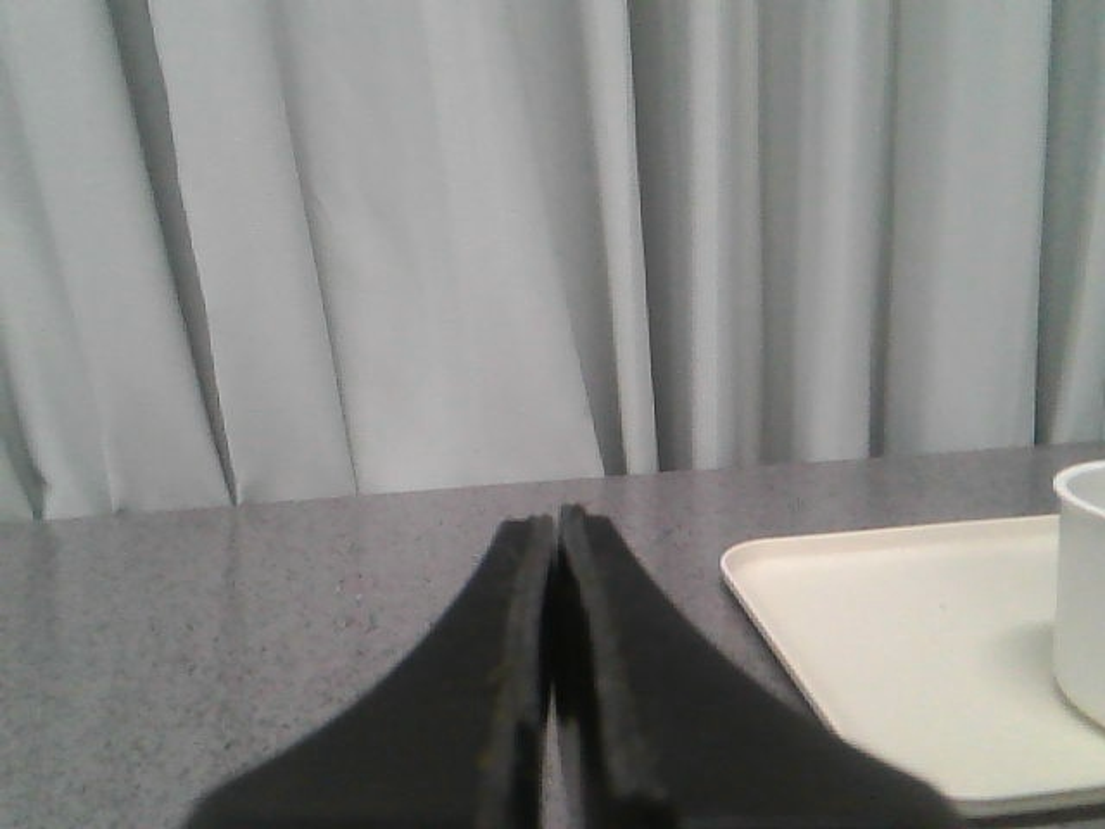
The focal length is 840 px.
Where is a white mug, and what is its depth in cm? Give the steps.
Location: (1079, 484)
Edges: (1079, 465), (1079, 707)
Size in pixels = 707 - 465 = 242 px
True size ≈ 9.3 cm
Distance = focal length · true size / size in pixels = 840 · 9.3 / 242 = 32.3 cm
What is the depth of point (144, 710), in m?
0.37
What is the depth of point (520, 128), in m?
0.60
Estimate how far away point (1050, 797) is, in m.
0.27
